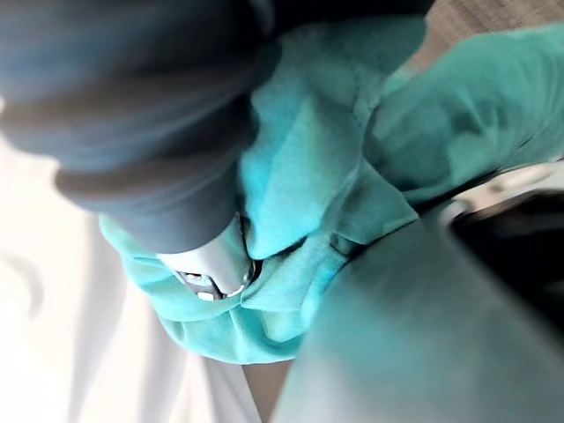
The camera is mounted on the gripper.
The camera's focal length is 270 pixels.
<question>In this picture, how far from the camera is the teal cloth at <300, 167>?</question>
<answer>Its depth is about 76 millimeters.</answer>
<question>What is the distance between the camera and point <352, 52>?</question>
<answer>Roughly 67 millimeters from the viewpoint.</answer>
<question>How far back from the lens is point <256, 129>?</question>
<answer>Maybe 70 millimeters.</answer>
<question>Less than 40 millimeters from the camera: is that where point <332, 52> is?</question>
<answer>no</answer>
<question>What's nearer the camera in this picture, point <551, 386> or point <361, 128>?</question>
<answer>Point <551, 386> is nearer the lens.</answer>
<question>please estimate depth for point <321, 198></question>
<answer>It's about 81 millimeters away.</answer>
